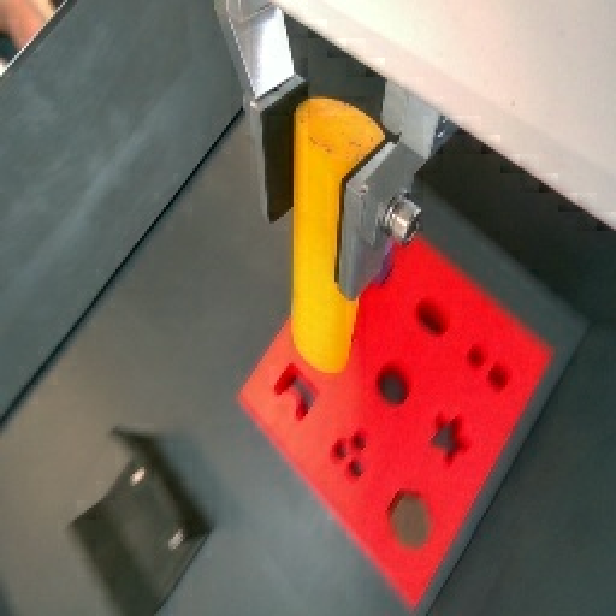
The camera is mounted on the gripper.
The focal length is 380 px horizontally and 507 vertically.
Input: The point at (388, 167) and the point at (465, 364): which one is nearer to the camera?
Output: the point at (388, 167)
Input: In three-dimensional space, how far apart are the point at (609, 398) and the point at (465, 364)? A rough figure will do.
Output: 14 cm
Input: depth of the point at (609, 398)
A rough figure will do.
Output: 36 cm
Input: What's the length of the vector from the point at (388, 167) to the point at (590, 417)? A rough figure will do.
Output: 38 cm
Input: The point at (287, 263) is how far from the camera? A rough figure will do.
Output: 50 cm
Input: Nearer to camera: the point at (37, 545), or the point at (590, 417)?
Output: the point at (590, 417)
Input: What's the camera depth reading for the point at (314, 376)? A rough figure will do.
Output: 40 cm
